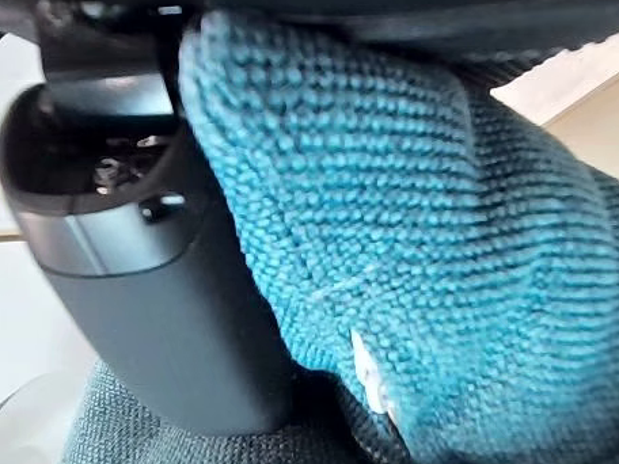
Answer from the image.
Distance of point (110, 40) from the lens?
A: 95 mm
B: 51 mm

B

From where this photo was taken, how far away is point (316, 437)?
A: 187 mm
B: 71 mm
C: 115 mm
D: 305 mm

B

Please tell me the depth of point (553, 206) as seen from the camera.
A: 29 mm
B: 113 mm
C: 224 mm
D: 57 mm

D

Tell me the distance from the viewpoint to point (602, 400).
A: 62 mm
B: 608 mm
C: 133 mm
D: 285 mm

A

How far away from the viewer does point (177, 94) sit?
A: 18 mm
B: 31 mm
C: 53 mm
D: 91 mm

C

please estimate depth for point (118, 350)
A: 67 mm
B: 120 mm

A

Please report the distance between the lens and point (592, 31).
A: 49 mm
B: 174 mm
C: 114 mm
D: 74 mm

A

dist point (592, 31) to point (553, 206) in millimeters?

24 mm

